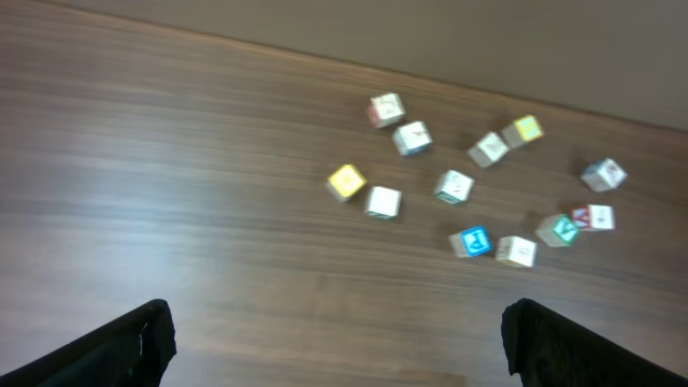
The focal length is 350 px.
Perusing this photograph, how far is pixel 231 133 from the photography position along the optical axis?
1.444ft

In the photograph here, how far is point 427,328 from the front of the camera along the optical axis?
0.411m

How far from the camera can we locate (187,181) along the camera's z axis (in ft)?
1.380

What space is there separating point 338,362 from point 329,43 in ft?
1.287

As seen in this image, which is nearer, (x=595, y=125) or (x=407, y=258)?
(x=407, y=258)

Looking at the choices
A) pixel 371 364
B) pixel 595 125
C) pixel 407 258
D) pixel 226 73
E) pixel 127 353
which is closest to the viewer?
pixel 127 353

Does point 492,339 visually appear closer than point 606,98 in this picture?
Yes

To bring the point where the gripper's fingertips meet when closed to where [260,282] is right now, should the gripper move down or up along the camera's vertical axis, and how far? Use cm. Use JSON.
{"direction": "down", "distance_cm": 6.8}

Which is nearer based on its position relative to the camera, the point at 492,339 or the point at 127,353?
the point at 127,353

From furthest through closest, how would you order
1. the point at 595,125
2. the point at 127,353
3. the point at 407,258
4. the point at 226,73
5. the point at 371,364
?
1. the point at 595,125
2. the point at 226,73
3. the point at 407,258
4. the point at 371,364
5. the point at 127,353

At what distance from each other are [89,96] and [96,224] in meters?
0.164

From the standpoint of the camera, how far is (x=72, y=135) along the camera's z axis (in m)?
0.418

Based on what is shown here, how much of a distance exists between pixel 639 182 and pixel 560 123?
0.137m

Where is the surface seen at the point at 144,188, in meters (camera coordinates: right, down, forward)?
(-0.238, -0.007, 0.413)

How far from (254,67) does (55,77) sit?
9.64 inches

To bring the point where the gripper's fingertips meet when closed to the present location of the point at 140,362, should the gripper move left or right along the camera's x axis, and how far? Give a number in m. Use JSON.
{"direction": "left", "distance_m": 0.047}

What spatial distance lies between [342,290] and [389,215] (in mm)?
105

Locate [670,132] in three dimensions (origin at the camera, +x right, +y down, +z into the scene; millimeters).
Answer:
(486, -92, 515)

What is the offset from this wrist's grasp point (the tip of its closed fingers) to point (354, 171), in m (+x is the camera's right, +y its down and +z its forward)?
(0.012, -0.061, 0.319)

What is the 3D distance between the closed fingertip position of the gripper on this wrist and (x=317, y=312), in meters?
0.325

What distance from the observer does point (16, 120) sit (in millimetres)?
415

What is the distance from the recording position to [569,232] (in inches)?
16.91

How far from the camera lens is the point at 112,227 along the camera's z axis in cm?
39.9

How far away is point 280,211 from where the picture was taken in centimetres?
42.4

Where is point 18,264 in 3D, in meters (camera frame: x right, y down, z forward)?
(-0.359, 0.078, 0.380)

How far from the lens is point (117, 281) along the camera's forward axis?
387 millimetres

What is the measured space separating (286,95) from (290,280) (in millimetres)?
237
